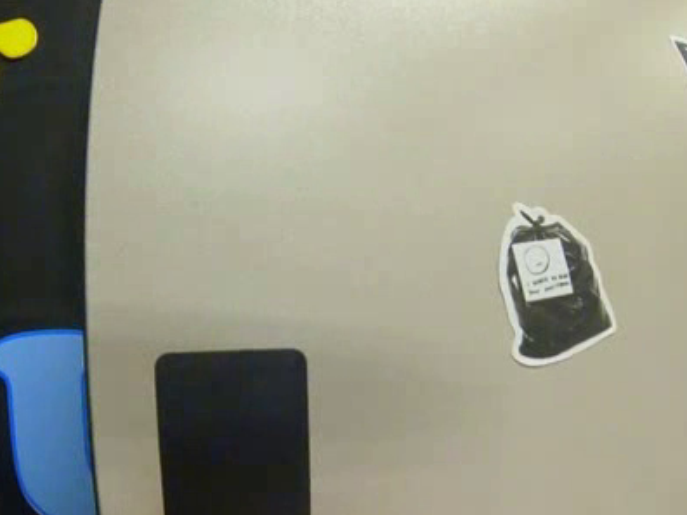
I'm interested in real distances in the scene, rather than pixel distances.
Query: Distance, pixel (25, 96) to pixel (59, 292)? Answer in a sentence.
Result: The distance from pixel (25, 96) to pixel (59, 292) is 32.2 cm.
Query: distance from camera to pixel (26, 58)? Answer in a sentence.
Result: The camera sees pixel (26, 58) at a depth of 67.2 cm.
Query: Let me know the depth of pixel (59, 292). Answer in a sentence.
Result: Pixel (59, 292) is at a depth of 61.1 cm.
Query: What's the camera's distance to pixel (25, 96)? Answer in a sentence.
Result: The photo places pixel (25, 96) at a depth of 65.6 cm.
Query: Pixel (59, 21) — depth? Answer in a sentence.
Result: Pixel (59, 21) appears at a camera distance of 69.7 cm.
